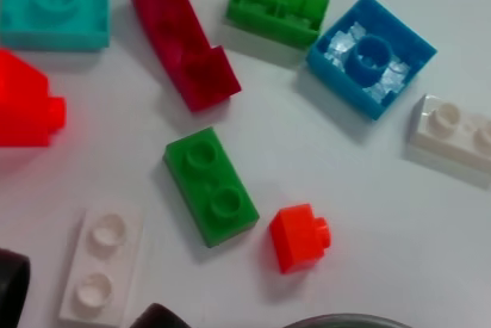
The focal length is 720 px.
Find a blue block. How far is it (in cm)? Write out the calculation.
Pixel: (368, 56)
Edge pixels: (332, 25), (405, 88)
Size in the image = √((405 − 332)² + (88 − 25)²) = 96 px
Physical size ≈ 3.1 cm
Depth = focal length × physical size / size in the image = 720 × 3.1 / 96 = 23.2 cm
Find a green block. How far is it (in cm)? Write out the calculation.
Pixel: (222, 210)
Edge pixels: (186, 137), (234, 235)
Size in the image = √((234 − 186)² + (235 − 137)²) = 109 px
Physical size ≈ 3.2 cm
Depth = focal length × physical size / size in the image = 720 × 3.2 / 109 = 21.1 cm
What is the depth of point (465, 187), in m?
0.234
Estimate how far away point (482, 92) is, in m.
0.252
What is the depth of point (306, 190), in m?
0.223
